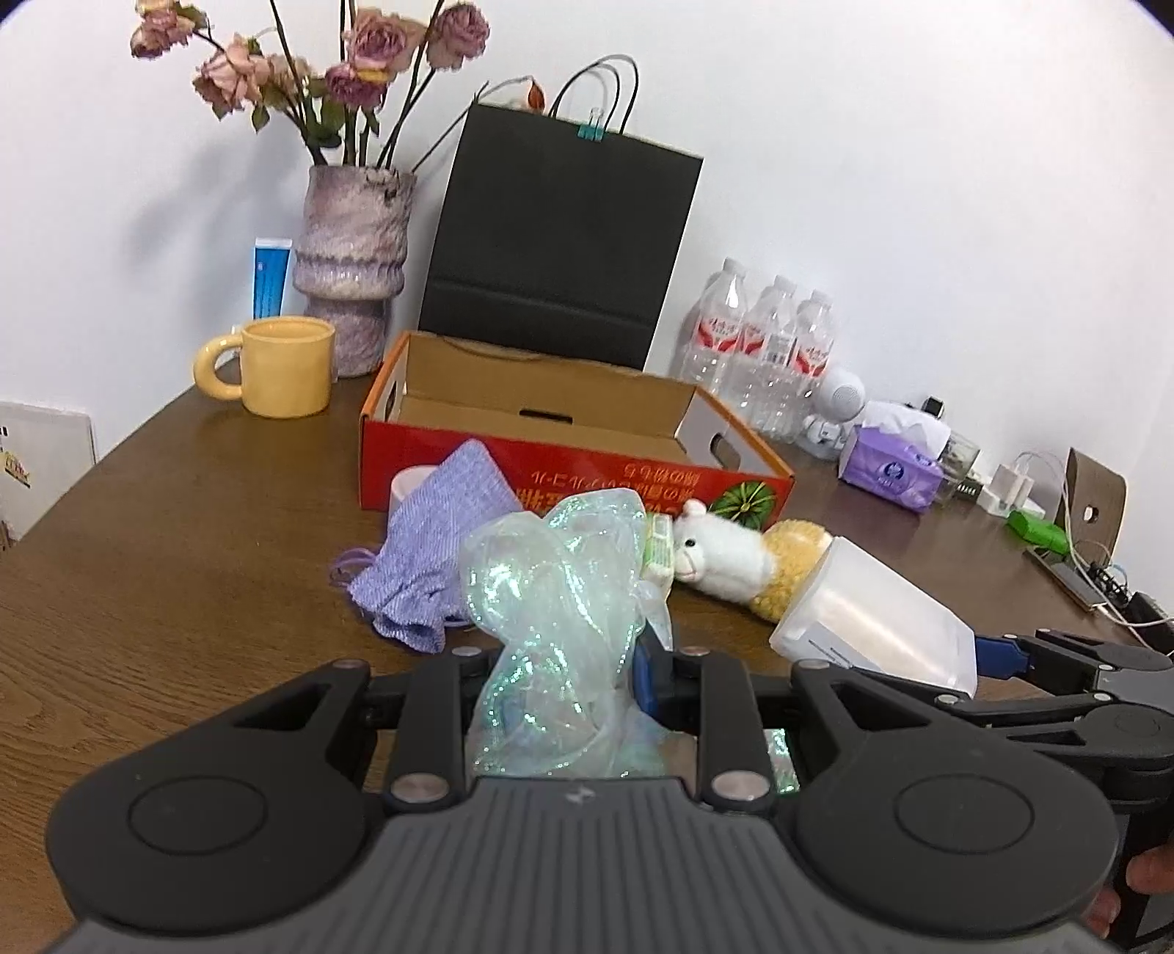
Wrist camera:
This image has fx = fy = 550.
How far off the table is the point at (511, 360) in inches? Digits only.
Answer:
2.4
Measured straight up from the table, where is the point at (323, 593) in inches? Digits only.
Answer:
0.0
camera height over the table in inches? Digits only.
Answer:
8.5
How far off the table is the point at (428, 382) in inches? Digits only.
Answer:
1.0
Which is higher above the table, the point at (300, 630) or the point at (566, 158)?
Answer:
point at (566, 158)
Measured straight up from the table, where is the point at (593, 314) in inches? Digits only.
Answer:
4.9
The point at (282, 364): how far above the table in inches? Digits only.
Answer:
2.1
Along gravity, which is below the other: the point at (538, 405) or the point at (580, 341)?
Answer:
point at (538, 405)
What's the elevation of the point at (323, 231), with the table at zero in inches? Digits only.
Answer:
6.6
